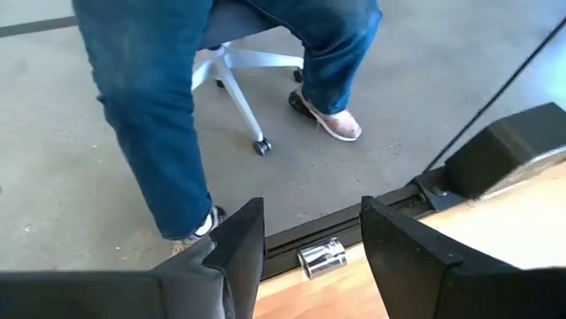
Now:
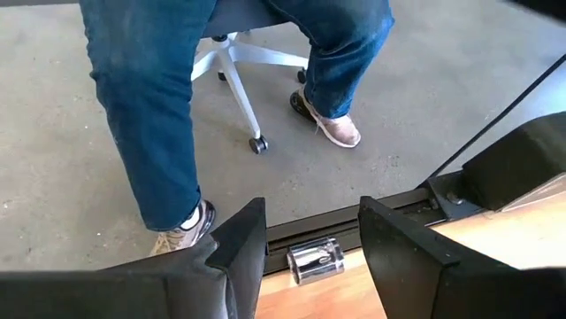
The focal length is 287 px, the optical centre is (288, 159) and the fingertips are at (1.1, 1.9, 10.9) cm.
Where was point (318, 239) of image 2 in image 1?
[323, 238]
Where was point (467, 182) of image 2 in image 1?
[449, 175]
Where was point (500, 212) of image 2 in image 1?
[479, 200]
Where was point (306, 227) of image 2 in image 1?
[313, 228]
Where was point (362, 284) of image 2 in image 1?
[363, 273]
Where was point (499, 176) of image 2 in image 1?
[474, 170]
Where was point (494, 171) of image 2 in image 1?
[470, 166]
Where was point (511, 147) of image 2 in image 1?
[482, 144]
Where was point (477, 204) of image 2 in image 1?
[459, 194]
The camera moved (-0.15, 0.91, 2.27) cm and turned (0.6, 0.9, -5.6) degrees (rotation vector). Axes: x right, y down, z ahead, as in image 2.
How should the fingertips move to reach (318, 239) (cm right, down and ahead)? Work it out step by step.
Match in image 1: (323, 238)
Lens distortion: small
Without the rotation = (323, 238) rotated by (-0.6, -0.9, 5.6) degrees = (311, 244)
Shift in x = 311 - 318 = -7 px, too small to triangulate
Estimated depth ≈ 13.6 cm
Right of the camera = (x - centre x) * depth / focal length = (318 - 288) * 13.6 / 287 = 1.4 cm
Down from the camera = (y - centre y) * depth / focal length = (239 - 159) * 13.6 / 287 = 3.8 cm
From the fingertips = (right, down, depth) - fingertips = (1.4, 3.8, 13.6) - (1.1, 1.9, 10.9) = (0.3, 1.9, 2.7) cm
If I closed now, would that point be between the fingertips? no
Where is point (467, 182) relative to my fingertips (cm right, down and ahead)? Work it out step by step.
Match in image 1: (449, 175)
Lens distortion: small
Without the rotation = (449, 175) rotated by (-0.6, -0.9, 5.6) degrees = (441, 193)
Shift in x = 441 - 467 = -26 px
Pixels from centre = 441 - 288 = 153 px
Depth = (focal length * move right - pixels from centre * move ahead) / shift = (287 * (-0.15) - 153 * 2.27) / (-26) = (-43.05 - 347.31) / (-26) = -390.36 / (-26) = 15.0 cm
Right of the camera = (x - centre x) * depth / focal length = (467 - 288) * 15.0 / 287 = 9.4 cm
Down from the camera = (y - centre y) * depth / focal length = (182 - 159) * 15.0 / 287 = 1.2 cm
From the fingertips = (right, down, depth) - fingertips = (9.4, 1.2, 15.0) - (1.1, 1.9, 10.9) = (8.3, -0.7, 4.1) cm
If I closed now, would that point be between the fingertips? no
